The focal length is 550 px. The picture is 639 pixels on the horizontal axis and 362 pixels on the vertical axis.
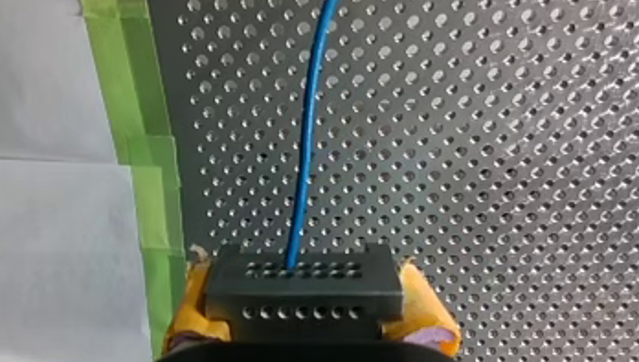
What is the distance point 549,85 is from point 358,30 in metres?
0.149

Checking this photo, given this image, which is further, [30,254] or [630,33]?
[30,254]

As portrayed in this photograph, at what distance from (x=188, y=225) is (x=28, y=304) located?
0.675 feet

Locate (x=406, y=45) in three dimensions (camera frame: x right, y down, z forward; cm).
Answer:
(6.4, -10.0, 41.8)

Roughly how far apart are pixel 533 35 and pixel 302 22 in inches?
6.59

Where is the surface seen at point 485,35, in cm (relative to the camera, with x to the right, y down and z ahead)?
(12.1, -10.6, 41.7)

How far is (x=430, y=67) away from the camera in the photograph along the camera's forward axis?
0.424 meters

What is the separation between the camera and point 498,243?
0.480m

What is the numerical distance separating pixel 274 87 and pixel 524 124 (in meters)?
0.195

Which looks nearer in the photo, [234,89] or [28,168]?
[234,89]

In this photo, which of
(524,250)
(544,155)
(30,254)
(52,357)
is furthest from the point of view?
(52,357)

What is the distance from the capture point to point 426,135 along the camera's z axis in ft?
1.459

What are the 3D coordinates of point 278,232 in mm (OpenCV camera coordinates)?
(-37, 46, 486)

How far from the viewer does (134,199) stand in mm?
477

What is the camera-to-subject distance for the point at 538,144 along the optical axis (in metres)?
0.450

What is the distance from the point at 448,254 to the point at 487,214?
0.049 m

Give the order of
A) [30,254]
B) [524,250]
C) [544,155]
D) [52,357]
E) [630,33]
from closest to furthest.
[630,33], [544,155], [524,250], [30,254], [52,357]

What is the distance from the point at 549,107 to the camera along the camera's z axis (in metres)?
0.433

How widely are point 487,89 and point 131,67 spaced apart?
0.274 m

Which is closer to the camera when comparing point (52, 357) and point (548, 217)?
point (548, 217)

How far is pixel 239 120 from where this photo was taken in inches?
17.53

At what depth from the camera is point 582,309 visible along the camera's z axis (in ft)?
1.650

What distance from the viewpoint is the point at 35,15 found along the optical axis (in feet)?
1.381
